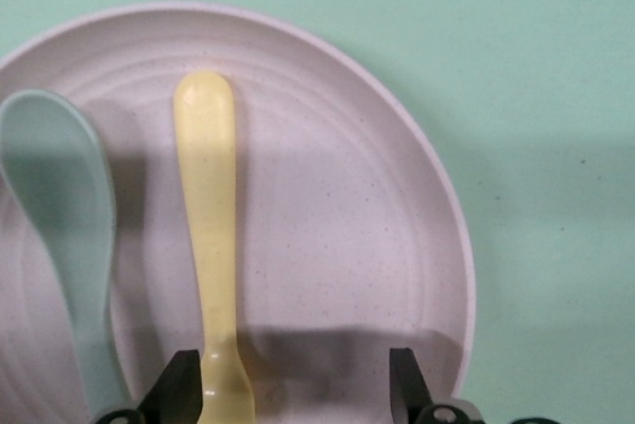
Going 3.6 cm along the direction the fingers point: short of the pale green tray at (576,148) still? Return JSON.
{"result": false}
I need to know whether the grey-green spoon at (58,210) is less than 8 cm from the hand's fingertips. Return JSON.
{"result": false}
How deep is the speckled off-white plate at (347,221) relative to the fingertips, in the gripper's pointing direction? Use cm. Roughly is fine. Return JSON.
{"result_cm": 2}
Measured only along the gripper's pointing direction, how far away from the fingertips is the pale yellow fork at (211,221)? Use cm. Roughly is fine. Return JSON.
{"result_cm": 1}
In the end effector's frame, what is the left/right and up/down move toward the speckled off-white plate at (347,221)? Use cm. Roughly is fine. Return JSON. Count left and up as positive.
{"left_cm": -2, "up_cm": 5}
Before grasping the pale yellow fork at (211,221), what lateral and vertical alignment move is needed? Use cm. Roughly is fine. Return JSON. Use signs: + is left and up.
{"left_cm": 3, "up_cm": 5}
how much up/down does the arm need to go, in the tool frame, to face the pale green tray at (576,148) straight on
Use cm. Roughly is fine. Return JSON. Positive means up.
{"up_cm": 8}
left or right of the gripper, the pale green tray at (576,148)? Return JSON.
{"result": "right"}
